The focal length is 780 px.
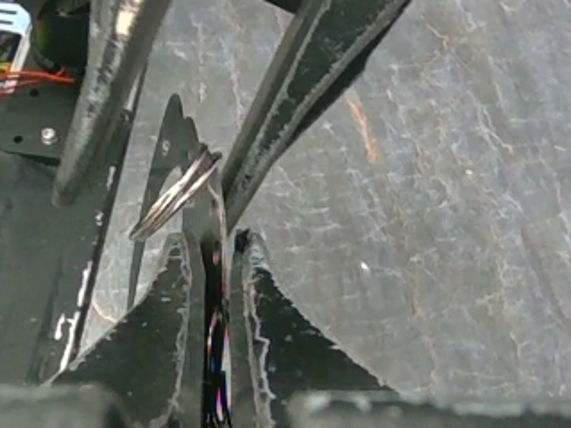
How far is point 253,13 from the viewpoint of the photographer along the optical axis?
0.587 meters

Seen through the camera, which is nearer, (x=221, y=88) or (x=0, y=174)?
(x=0, y=174)

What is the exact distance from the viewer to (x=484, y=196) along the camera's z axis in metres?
0.522

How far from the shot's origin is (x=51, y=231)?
467 millimetres

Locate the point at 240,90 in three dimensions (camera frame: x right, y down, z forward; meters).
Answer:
(-0.033, -0.088, 0.546)

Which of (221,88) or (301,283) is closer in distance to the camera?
(301,283)

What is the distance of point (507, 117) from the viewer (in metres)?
0.560

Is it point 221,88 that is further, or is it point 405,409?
point 221,88

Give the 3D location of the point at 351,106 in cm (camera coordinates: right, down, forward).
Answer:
(4.6, -7.7, 54.9)

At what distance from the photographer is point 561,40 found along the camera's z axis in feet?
1.990

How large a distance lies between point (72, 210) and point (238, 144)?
339mm

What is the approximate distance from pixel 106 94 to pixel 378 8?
57mm

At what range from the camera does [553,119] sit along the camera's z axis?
564 millimetres

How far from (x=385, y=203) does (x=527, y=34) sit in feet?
0.669

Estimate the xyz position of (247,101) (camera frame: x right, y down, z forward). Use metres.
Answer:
(-0.027, -0.080, 0.541)

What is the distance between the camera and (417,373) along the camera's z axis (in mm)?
453

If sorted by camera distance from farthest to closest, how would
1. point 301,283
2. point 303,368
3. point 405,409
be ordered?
1. point 301,283
2. point 303,368
3. point 405,409

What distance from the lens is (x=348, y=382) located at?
0.080 meters

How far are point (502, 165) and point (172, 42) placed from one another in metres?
0.250

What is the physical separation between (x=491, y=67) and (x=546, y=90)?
43 millimetres

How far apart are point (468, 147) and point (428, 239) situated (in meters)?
0.083

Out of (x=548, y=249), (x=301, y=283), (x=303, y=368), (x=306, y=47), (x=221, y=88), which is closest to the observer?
(x=303, y=368)

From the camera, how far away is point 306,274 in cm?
47.6
